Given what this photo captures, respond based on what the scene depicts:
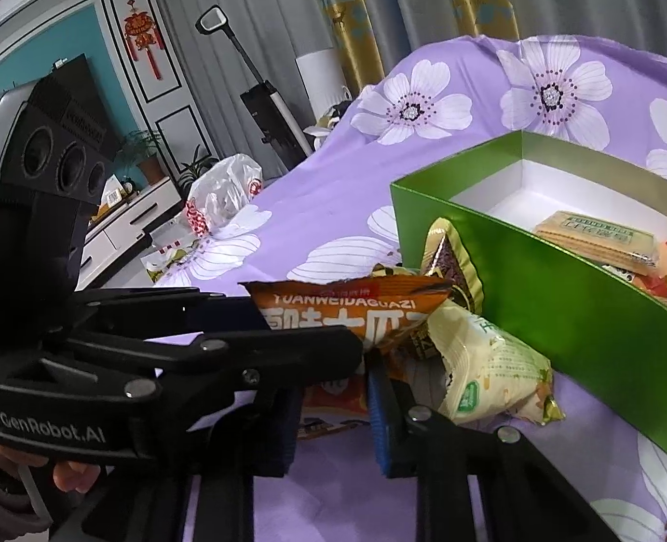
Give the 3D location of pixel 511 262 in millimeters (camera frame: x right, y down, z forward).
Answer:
(85, -5, 124)

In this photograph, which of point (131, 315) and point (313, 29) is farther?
point (313, 29)

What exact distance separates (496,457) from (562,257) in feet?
0.278

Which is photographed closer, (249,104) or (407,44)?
(407,44)

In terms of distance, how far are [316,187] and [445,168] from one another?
0.238 m

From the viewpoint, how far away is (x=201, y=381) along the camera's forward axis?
2.35 inches

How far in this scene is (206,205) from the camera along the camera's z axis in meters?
0.706

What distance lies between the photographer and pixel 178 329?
0.399 feet

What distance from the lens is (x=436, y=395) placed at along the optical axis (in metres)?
0.141

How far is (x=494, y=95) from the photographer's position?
0.397 metres

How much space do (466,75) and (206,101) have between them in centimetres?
201.5

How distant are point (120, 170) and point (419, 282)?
7.440ft

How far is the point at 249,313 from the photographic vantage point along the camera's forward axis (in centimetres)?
12.8

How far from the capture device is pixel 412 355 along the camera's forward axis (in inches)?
6.23

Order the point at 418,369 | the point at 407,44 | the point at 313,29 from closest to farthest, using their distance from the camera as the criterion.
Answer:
1. the point at 418,369
2. the point at 407,44
3. the point at 313,29

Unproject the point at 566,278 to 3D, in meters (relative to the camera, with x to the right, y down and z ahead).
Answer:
(0.099, 0.002, 0.097)

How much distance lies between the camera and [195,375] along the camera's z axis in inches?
2.41

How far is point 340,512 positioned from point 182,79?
2572 millimetres

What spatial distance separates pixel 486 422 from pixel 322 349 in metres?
0.104

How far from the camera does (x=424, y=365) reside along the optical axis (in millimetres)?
157

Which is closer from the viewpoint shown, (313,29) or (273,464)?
(273,464)

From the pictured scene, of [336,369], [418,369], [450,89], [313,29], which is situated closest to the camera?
[336,369]

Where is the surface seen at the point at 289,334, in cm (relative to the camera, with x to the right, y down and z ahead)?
(-1.3, 1.8, 8.3)
